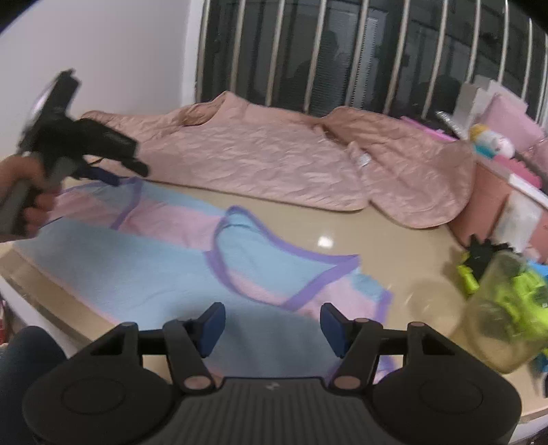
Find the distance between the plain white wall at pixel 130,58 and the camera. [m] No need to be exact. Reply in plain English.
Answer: From where the picture was taken, the plain white wall at pixel 130,58 is about 0.51 m away.
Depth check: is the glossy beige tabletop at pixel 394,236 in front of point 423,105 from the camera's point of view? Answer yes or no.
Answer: Yes.
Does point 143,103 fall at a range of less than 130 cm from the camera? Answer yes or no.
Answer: Yes.
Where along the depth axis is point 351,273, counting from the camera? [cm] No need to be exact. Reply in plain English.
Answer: Looking through the camera, point 351,273 is about 24 cm away.
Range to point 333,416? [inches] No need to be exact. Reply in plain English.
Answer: The estimated depth of point 333,416 from the camera is 2 in.
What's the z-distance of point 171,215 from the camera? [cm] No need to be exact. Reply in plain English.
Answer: Along the camera's viewing axis, point 171,215 is 30 cm out.
